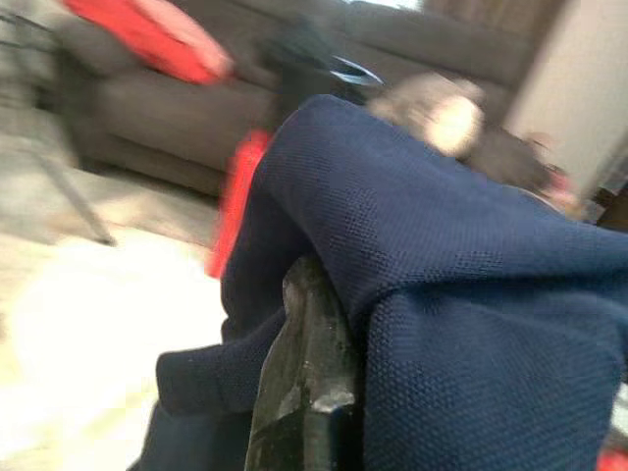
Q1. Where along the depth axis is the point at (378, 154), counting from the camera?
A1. 79 millimeters

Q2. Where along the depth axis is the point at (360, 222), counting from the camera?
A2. 63 millimeters

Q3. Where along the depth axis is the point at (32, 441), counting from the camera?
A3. 754 millimeters

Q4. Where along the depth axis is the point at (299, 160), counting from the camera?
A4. 83 millimeters

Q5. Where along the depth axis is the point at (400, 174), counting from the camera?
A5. 73 millimeters

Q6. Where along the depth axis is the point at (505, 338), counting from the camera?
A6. 56 millimeters

